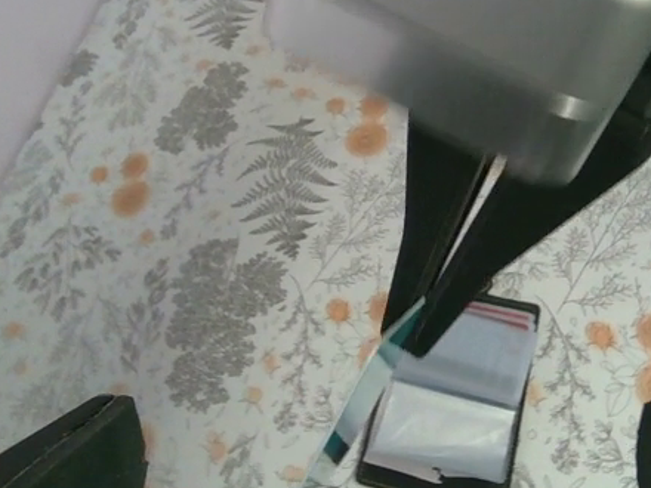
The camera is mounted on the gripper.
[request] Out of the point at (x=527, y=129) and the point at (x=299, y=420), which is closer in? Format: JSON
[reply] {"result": "point at (x=527, y=129)"}
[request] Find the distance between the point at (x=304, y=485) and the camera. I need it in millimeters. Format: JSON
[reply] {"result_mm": 470}
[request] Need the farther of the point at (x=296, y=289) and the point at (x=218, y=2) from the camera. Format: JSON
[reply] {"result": "point at (x=218, y=2)"}
